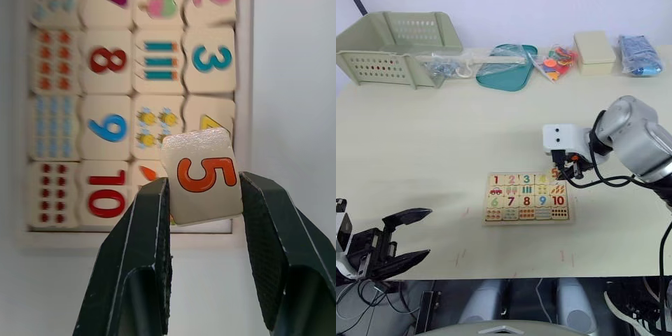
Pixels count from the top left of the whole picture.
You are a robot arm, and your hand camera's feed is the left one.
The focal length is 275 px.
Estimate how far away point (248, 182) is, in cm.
9.0
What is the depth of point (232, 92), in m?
0.150
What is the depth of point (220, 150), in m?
0.102
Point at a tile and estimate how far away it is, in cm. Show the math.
Location: (201, 176)
Edges: (194, 131), (209, 220)
Size in the image = sqrt((209 - 194)**2 + (220 - 131)**2) = 90 px
Real size ~ 3.4 cm
Depth = focal length * real size / size in the image = 275 * 3.4 / 90 = 10.4 cm
